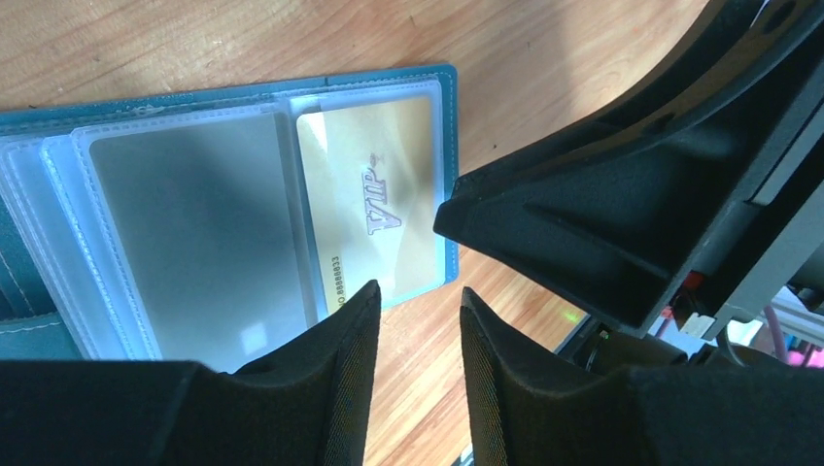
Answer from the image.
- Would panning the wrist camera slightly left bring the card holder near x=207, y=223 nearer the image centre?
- Yes.
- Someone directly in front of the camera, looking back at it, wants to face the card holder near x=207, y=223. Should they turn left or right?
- Right.
